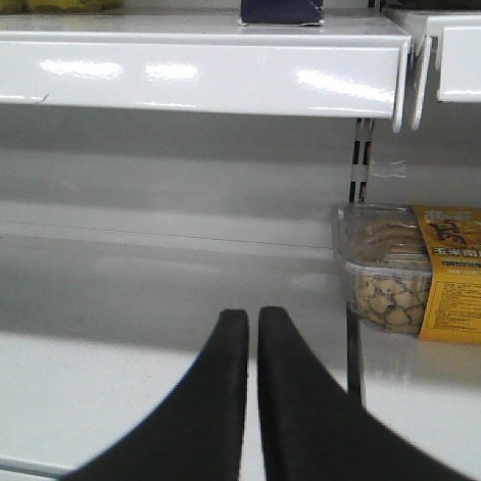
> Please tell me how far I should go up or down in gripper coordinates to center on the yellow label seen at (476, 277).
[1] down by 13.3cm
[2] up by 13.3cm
1
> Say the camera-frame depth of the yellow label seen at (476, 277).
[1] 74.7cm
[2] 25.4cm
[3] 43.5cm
3
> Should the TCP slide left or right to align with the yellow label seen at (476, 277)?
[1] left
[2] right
2
